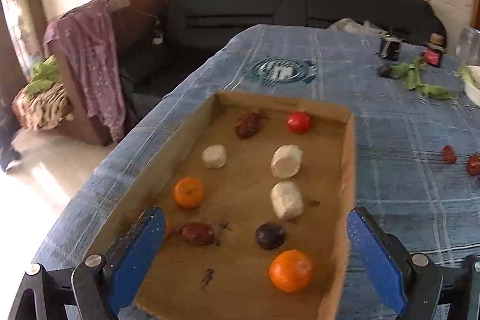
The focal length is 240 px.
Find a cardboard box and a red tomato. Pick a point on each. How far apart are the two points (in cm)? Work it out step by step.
Cardboard box: at (215, 293), depth ≈ 17.3 cm
Red tomato: at (299, 122), depth ≈ 32.0 cm
Gap in the image plane ≈ 17.7 cm
Depth gap = 32.0 - 17.3 = 14.7 cm
Straight-line distance = sqrt(gap in the image plane^2 + depth gap^2) = sqrt(17.7^2 + 14.7^2) = 23.0 cm
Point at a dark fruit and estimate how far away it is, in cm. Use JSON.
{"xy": [270, 234], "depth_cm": 19.7}
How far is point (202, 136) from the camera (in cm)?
33.2
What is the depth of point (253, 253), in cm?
20.3
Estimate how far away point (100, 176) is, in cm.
27.5
